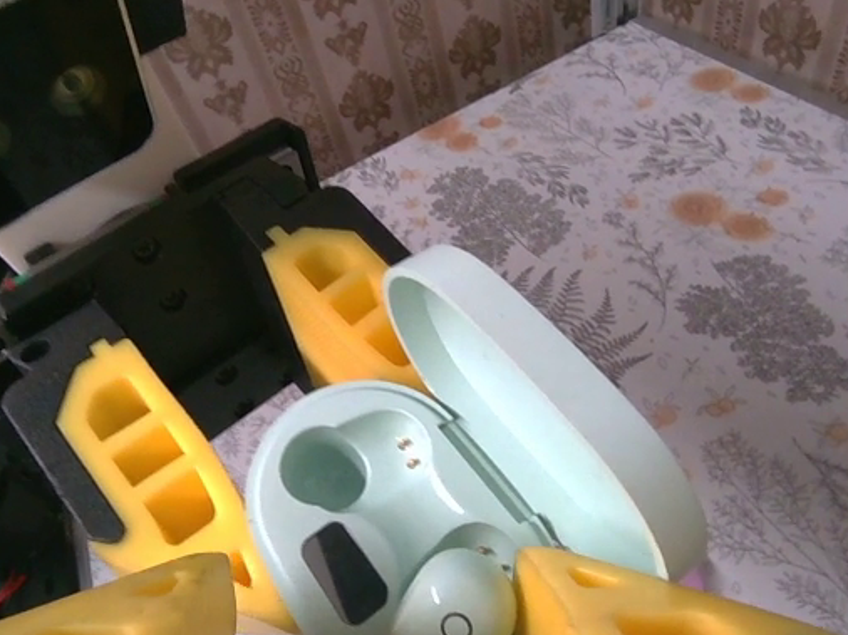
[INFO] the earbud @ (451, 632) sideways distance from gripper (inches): 0.4 to the right
